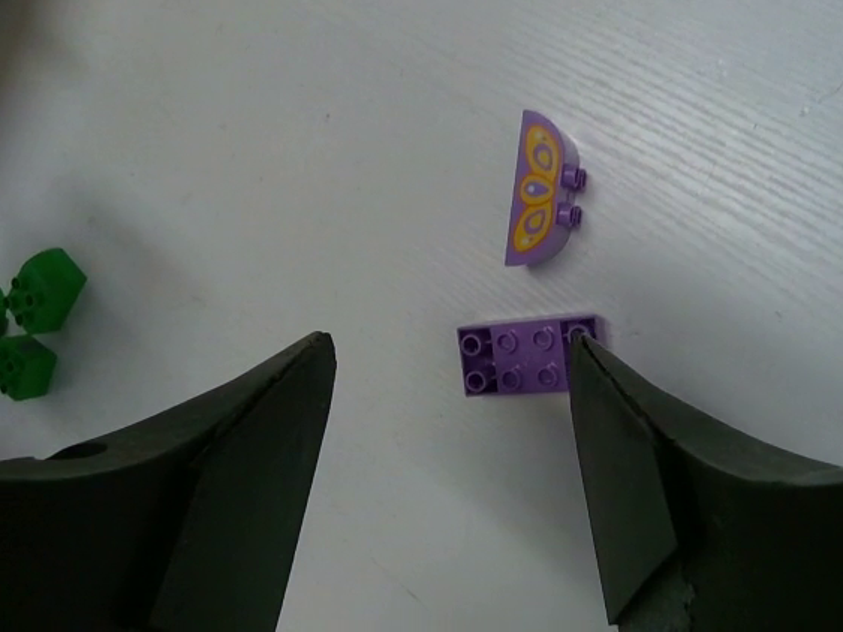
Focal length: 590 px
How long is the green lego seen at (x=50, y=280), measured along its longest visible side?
about 5 cm

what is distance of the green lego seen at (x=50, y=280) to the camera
about 37 cm

